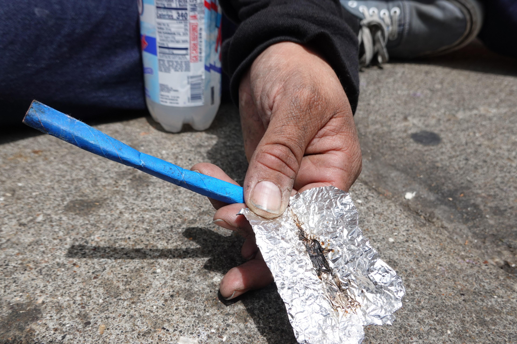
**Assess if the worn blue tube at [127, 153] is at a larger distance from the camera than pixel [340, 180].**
no

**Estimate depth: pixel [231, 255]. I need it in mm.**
279 mm

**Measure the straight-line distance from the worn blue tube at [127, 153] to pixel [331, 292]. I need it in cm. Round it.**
12 cm

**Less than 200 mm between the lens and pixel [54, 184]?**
no

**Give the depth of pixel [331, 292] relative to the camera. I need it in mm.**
226 mm

